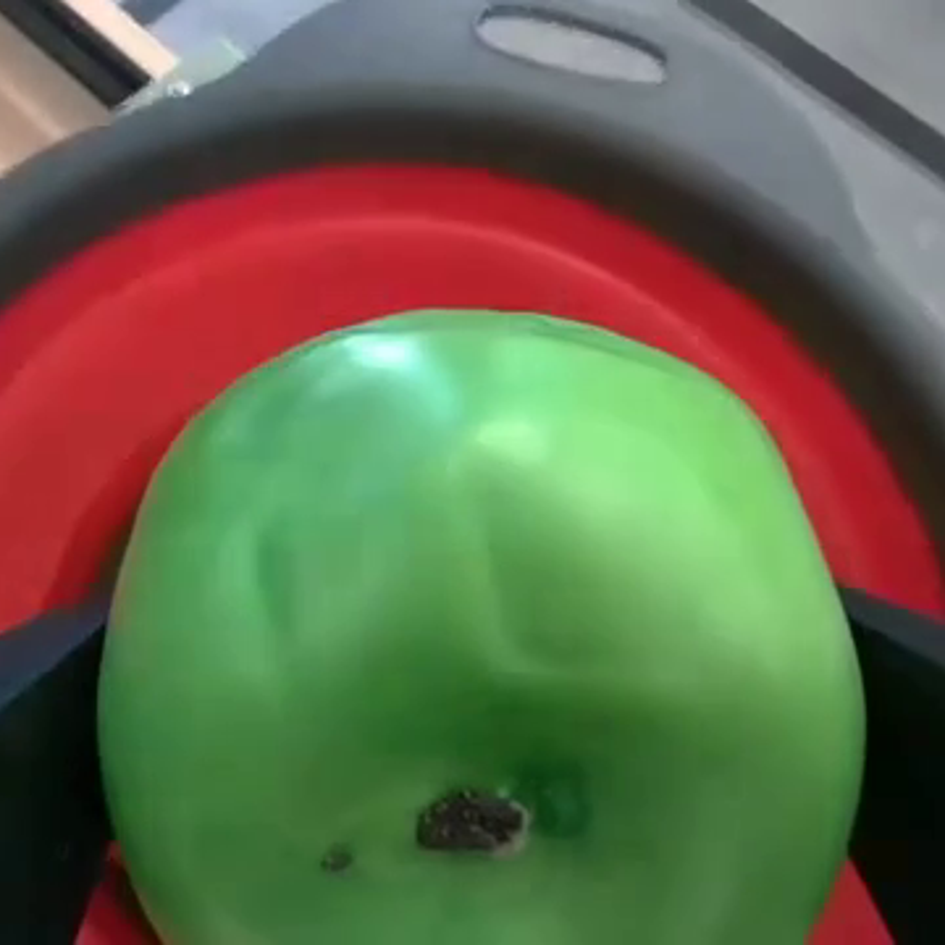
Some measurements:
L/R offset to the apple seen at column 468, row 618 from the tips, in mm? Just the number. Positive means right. -5
